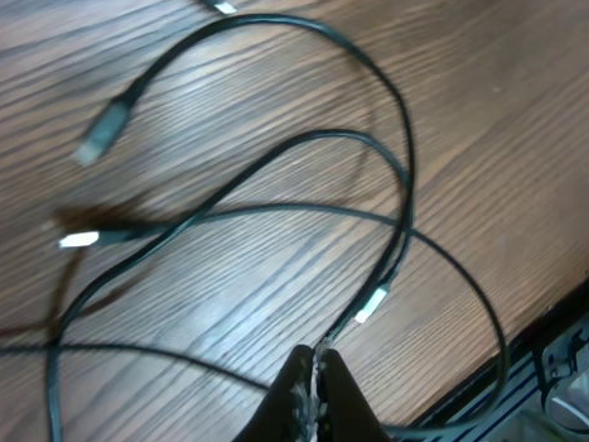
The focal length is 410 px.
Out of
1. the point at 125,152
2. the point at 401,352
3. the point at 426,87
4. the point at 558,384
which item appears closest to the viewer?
the point at 125,152

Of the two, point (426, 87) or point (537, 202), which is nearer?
point (426, 87)

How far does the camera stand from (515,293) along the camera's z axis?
34.8 cm

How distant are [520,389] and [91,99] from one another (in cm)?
40.1

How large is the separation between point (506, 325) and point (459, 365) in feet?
0.188

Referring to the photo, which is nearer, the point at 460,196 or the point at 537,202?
the point at 460,196

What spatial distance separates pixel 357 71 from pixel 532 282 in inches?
10.05

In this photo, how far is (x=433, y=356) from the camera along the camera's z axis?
33.0cm

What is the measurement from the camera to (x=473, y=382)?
0.351 metres

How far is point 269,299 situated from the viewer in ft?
0.842

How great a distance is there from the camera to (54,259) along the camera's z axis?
205mm

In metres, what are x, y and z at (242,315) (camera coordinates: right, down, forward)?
(-0.031, 0.057, 0.252)

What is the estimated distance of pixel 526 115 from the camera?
0.969 ft

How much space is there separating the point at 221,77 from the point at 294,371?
0.170m

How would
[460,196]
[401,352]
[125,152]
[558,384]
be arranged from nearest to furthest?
[125,152], [460,196], [401,352], [558,384]

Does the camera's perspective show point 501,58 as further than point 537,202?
No

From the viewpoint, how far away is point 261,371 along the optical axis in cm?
26.9

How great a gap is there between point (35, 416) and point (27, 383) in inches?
0.82

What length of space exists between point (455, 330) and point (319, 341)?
130 mm

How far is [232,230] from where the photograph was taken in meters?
0.235

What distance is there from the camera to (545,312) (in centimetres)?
37.2

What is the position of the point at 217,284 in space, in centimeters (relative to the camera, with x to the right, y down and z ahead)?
(-4.4, 3.7, 24.1)

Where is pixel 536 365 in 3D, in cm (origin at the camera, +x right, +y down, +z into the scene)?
(22.1, 13.1, 35.7)
